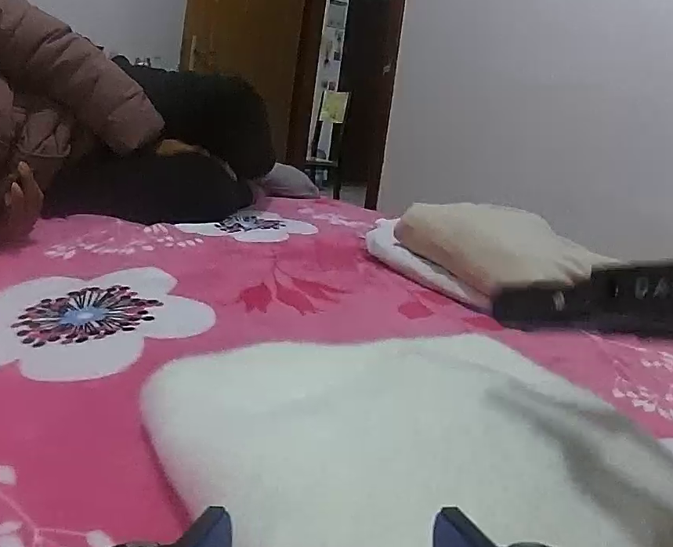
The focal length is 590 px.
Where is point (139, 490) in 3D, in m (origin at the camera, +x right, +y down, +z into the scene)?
(-0.101, 0.107, 0.270)

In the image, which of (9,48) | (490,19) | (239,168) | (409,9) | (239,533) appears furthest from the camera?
(409,9)

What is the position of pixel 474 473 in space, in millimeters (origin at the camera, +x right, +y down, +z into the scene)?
(55, 78, 218)

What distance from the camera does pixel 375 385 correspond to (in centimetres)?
28.4

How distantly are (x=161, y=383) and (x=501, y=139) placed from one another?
5.626ft

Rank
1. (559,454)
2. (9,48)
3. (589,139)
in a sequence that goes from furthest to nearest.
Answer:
(589,139) → (9,48) → (559,454)

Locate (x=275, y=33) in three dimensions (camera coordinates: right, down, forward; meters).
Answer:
(-0.284, -1.170, 2.650)

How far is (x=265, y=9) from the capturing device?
2.543m

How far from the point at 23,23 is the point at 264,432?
0.840 m

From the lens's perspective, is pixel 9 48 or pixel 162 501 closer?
pixel 162 501

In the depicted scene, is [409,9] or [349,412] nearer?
[349,412]

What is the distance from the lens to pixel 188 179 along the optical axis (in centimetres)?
89.8

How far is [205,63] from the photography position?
2331 mm

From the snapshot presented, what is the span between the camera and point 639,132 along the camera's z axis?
55.52 inches

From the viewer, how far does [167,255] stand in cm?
69.7

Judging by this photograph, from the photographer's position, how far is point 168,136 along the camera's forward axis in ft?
3.008

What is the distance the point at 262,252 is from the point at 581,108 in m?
1.226

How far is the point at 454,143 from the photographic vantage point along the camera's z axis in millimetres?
1997

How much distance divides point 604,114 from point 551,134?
0.641 ft

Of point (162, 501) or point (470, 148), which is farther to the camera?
point (470, 148)

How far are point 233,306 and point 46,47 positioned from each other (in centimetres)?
59.2

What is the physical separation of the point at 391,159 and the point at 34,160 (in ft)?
5.348

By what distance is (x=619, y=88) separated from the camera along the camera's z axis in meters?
1.451
